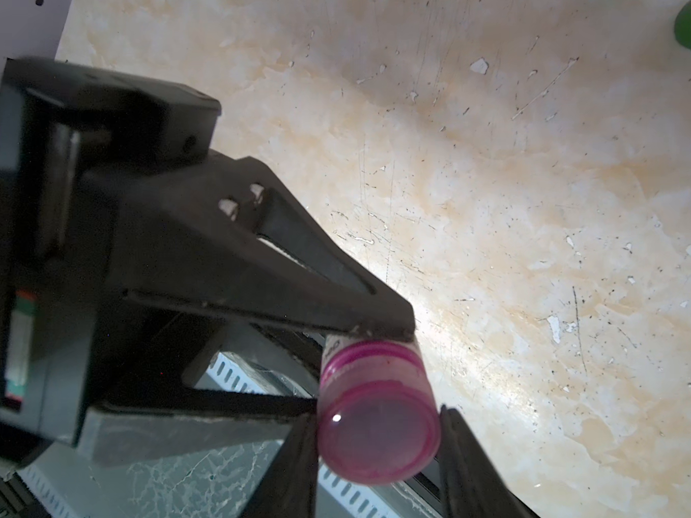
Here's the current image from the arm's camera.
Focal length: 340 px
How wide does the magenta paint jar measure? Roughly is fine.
approx. 3 cm
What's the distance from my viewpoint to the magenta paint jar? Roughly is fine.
approx. 9 cm
